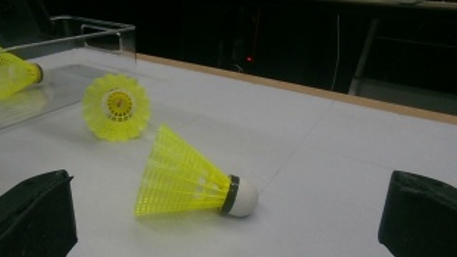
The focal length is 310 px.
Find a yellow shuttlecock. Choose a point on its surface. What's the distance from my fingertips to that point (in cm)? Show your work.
Where the fingertips would meet: at (225, 196), depth ≈ 11.2 cm
Yellow shuttlecock: at (115, 99), depth ≈ 30.5 cm
Ahead = object depth - fingertip depth = 30.5 - 11.2 = 19.3 cm
Right of the fingertips ≈ -9.2 cm
Down from the fingertips ≈ -8.0 cm
Straight-line distance = √(ahead² + right² + down²) = √(19.3² + (-9.2)² + (-8.0)²) = 22.8 cm
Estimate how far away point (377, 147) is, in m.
0.312
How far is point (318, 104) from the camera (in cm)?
40.4
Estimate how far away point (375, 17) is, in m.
1.175
